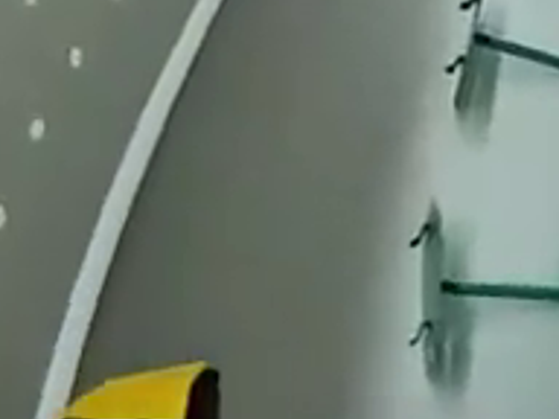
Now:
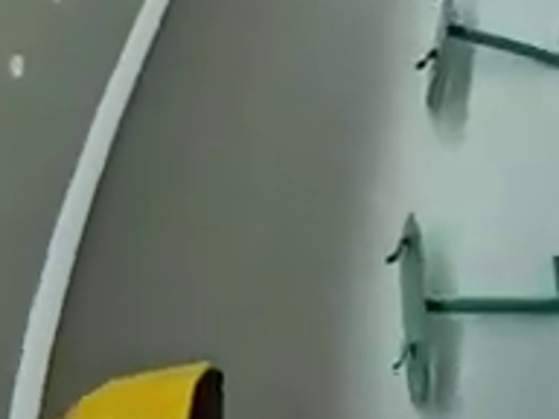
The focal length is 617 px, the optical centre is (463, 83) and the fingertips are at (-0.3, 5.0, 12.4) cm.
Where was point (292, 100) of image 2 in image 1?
[328, 102]
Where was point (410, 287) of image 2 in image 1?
[429, 270]
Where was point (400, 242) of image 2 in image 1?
[422, 228]
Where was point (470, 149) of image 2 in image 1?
[492, 151]
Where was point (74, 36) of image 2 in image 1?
[130, 33]
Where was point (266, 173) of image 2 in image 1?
[301, 168]
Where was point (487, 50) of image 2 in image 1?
[512, 58]
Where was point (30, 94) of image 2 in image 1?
[87, 82]
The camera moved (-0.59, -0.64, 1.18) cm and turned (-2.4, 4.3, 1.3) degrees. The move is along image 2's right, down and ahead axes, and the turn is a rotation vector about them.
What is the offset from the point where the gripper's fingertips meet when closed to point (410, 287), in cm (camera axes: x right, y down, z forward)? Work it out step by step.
Same point in image 1: (429, 270)
Lens distortion: small
With the camera's turn undone = (429, 270) rotated by (2.4, -4.3, -1.3) degrees = (387, 244)
Disparity in y = 244 - 287 = -43 px
Pixels from centre = 244 - 83 = 161 px
Depth = (focal length × move down - pixels from centre × move ahead) / disparity = (617 × (-0.64) - 161 × 1.18) / (-43) = (-394.88 - 189.98) / (-43) = -584.86 / (-43) = 13.6 cm
Right of the camera ≈ -1.2 cm
Down from the camera ≈ 4.7 cm
Offset = (right, down, depth) - fingertips = (-1.2, 4.7, 13.6) - (-0.3, 5.0, 12.4) = (-0.9, -0.3, 1.2) cm
Between the fingers? maybe
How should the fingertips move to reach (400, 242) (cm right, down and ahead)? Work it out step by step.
Same point in image 1: (422, 228)
Lens distortion: small
With the camera's turn undone = (422, 228) rotated by (2.4, -4.3, -1.3) degrees = (379, 203)
Disparity in y = 203 - 242 = -39 px
Pixels from centre = 203 - 83 = 120 px
Depth = (focal length × move down - pixels from centre × move ahead) / disparity = (617 × (-0.64) - 120 × 1.18) / (-39) = (-394.88 - 141.6) / (-39) = -536.48 / (-39) = 13.8 cm
Right of the camera ≈ -1.5 cm
Down from the camera ≈ 3.7 cm
Offset = (right, down, depth) - fingertips = (-1.5, 3.7, 13.8) - (-0.3, 5.0, 12.4) = (-1.2, -1.3, 1.4) cm
Between the fingers? maybe
